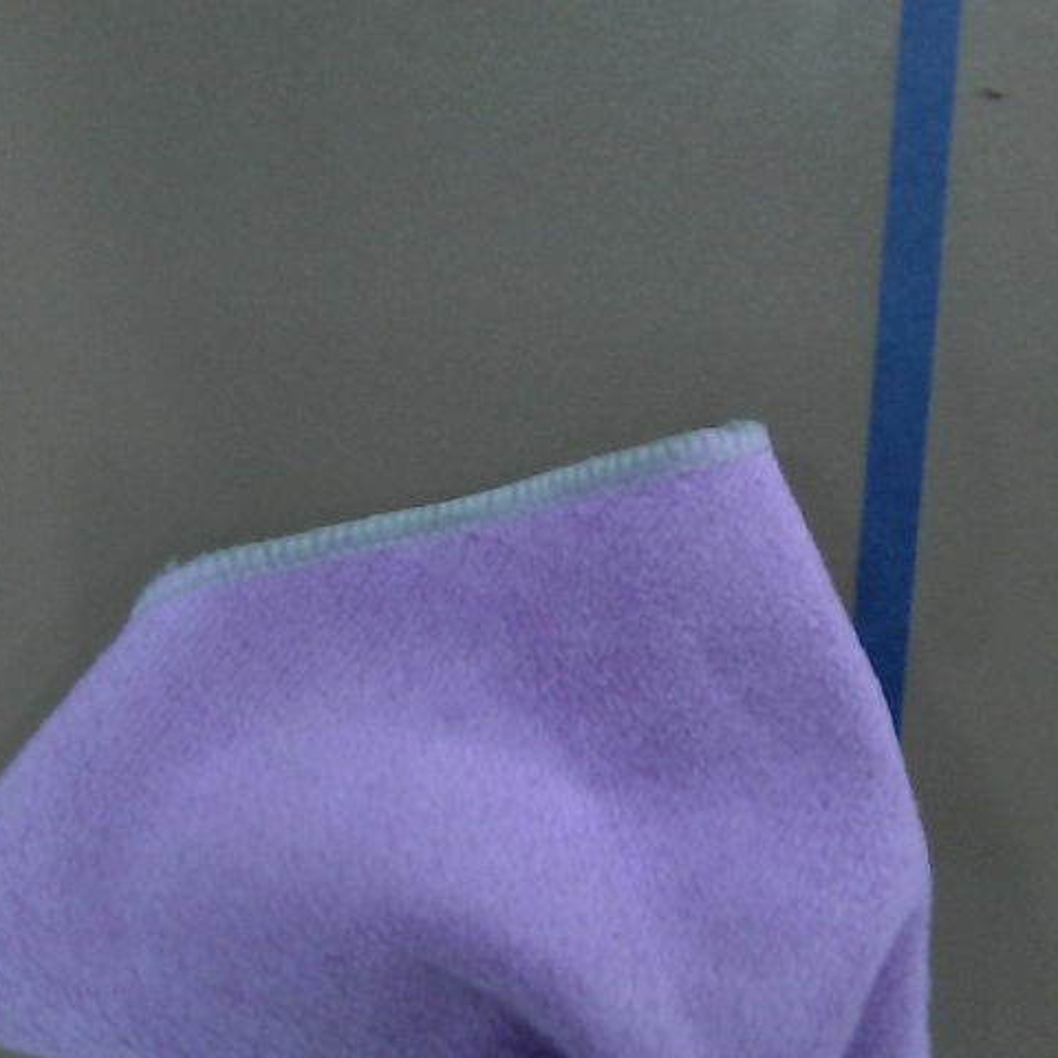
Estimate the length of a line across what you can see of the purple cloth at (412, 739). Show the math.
True span ≈ 14.3 cm
Opposite edges: (29, 739), (895, 739)
Apparent span = 895 - 29 = 866 px
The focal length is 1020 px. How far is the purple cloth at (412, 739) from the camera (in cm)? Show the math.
Distance = focal length · true span / apparent span = 1020 · 14.3 / 866 = 16.8 cm
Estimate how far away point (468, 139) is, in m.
0.175
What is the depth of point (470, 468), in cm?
18.0
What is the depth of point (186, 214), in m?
0.179
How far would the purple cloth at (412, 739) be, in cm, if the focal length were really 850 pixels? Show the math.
Distance = focal length · true span / apparent span = 850 · 14.3 / 866 = 14.0 cm
